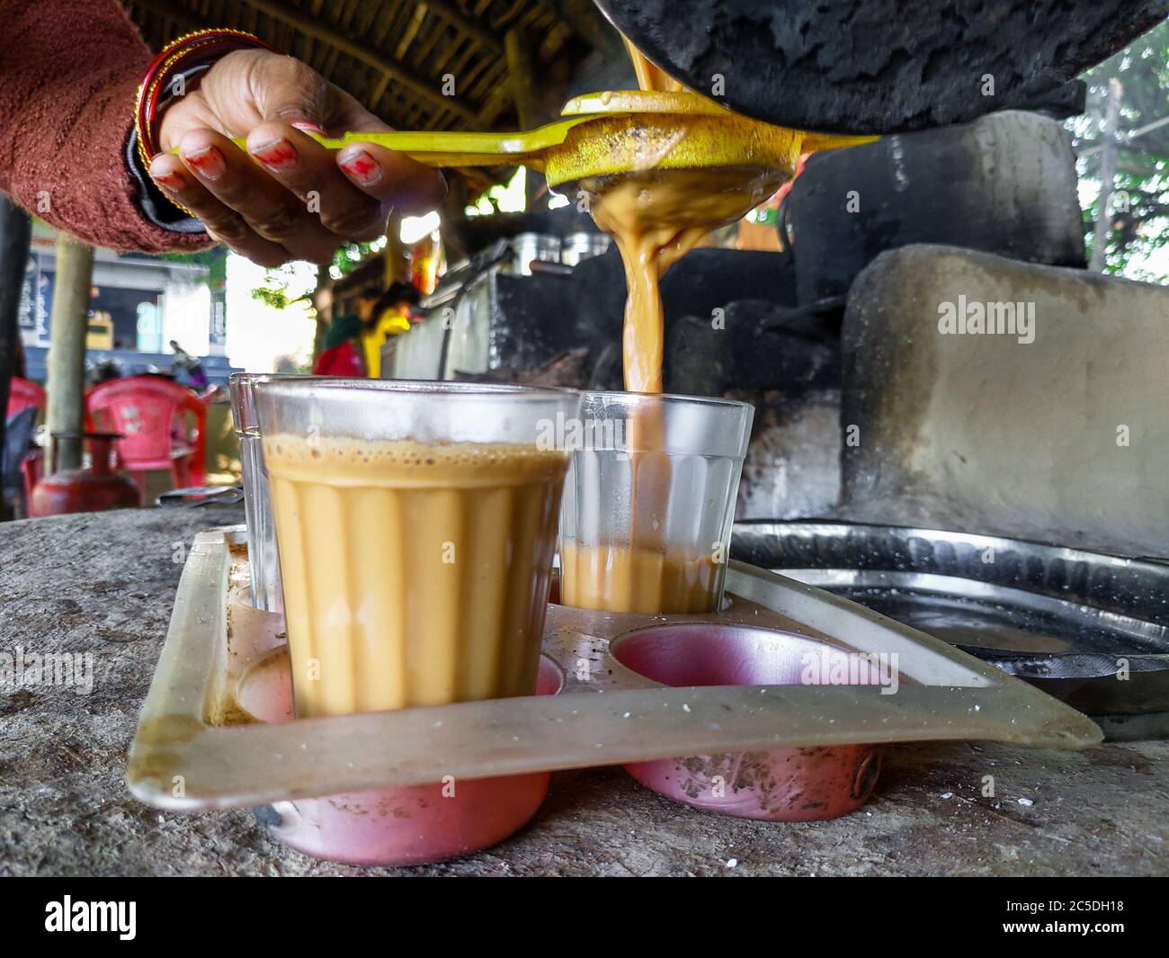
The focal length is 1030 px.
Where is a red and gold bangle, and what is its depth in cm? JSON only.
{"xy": [175, 66], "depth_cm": 46.9}
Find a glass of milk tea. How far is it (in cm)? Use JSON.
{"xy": [413, 534], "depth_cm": 20.8}
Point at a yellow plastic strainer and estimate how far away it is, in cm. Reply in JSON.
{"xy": [614, 137], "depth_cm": 31.7}
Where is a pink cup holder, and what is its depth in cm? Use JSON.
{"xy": [401, 806], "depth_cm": 19.6}
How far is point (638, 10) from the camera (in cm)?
21.8
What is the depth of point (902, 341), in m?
0.667
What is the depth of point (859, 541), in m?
0.456
